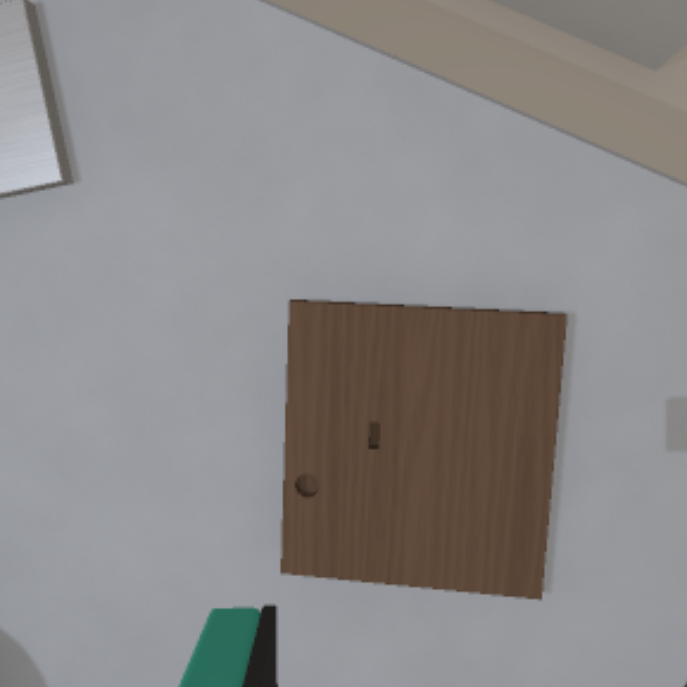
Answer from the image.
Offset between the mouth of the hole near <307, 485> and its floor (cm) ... 0.7 centimeters
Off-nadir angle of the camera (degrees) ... 10°
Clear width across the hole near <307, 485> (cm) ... 1.1 centimeters
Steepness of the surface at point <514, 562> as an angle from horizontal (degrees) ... 0°
